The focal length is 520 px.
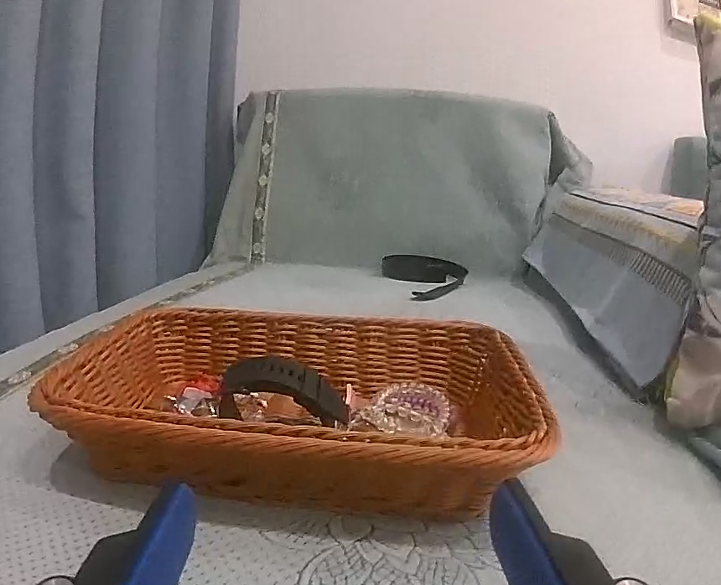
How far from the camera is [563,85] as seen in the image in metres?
1.264

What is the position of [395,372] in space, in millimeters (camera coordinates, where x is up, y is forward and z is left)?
(-60, 386, -26)

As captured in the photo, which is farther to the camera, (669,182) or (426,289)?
(669,182)

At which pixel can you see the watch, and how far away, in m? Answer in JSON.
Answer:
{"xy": [285, 388], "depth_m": 0.251}

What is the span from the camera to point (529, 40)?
4.105 feet

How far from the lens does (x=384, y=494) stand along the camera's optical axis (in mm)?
244

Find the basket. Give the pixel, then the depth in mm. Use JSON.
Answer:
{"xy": [314, 463], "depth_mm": 233}

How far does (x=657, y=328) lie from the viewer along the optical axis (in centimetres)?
48.4

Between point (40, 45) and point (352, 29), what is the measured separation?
87.2 centimetres

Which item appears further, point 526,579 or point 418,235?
point 418,235

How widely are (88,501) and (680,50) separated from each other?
167.2 centimetres

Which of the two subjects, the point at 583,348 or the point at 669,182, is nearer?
the point at 583,348

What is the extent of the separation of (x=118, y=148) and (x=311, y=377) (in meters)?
0.788

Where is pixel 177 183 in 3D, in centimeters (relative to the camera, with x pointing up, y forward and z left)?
(26.4, 113.6, 42.2)

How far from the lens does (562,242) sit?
3.104 ft

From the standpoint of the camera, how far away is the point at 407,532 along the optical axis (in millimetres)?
245

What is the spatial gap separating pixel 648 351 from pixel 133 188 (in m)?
0.878

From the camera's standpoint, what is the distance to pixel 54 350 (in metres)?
0.502

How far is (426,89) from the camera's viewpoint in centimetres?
131.1
